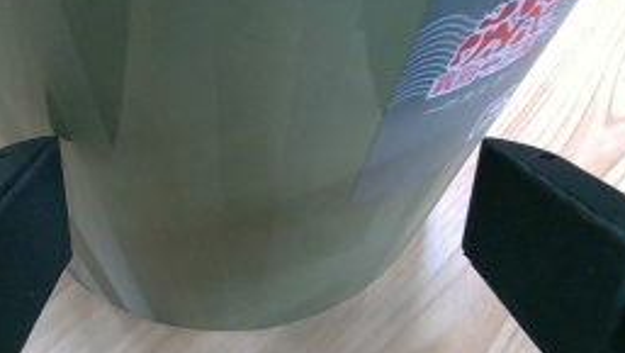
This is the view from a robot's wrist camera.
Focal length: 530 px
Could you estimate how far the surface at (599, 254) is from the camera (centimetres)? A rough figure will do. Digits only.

8

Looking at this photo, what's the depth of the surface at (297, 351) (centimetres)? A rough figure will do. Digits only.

17

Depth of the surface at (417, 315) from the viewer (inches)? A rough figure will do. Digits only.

7

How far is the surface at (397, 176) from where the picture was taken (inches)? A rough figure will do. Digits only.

5

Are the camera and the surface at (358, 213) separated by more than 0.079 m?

Yes

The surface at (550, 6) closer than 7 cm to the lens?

No

